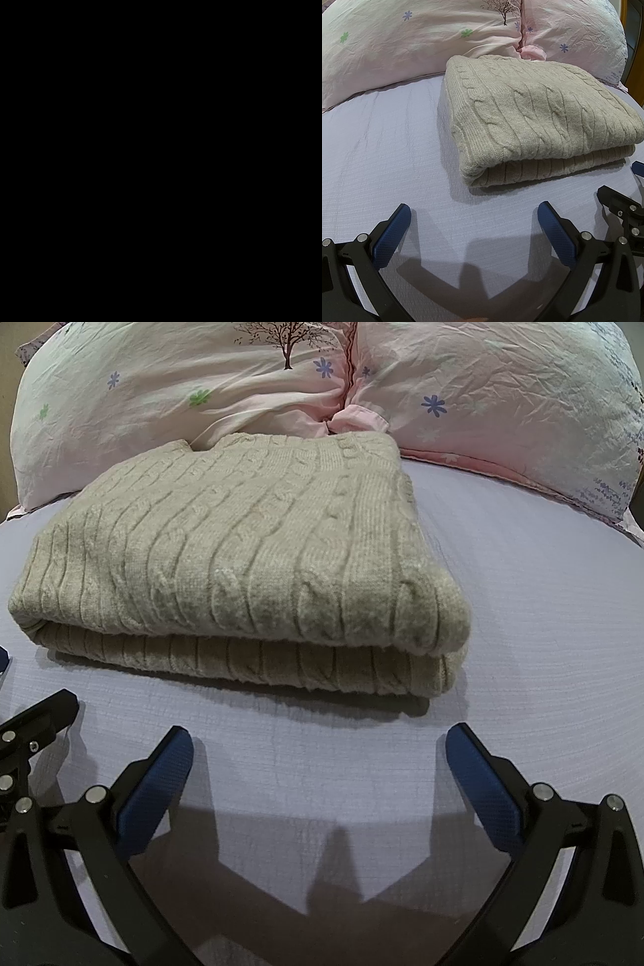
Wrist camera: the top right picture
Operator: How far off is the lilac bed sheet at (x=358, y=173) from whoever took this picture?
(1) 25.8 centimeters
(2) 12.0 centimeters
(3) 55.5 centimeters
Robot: 2
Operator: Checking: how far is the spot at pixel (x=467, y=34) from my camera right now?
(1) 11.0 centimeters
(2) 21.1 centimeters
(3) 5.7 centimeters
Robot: 2
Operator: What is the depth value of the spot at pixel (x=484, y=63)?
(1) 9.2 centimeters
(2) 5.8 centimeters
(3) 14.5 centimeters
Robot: 3
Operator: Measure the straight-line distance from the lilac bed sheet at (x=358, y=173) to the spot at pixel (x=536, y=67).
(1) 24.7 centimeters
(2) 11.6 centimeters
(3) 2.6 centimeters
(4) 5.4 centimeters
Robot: 1
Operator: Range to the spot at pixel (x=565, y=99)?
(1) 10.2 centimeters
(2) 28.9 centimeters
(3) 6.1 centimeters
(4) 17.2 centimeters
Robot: 1
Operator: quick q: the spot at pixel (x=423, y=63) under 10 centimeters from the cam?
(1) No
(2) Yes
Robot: 1
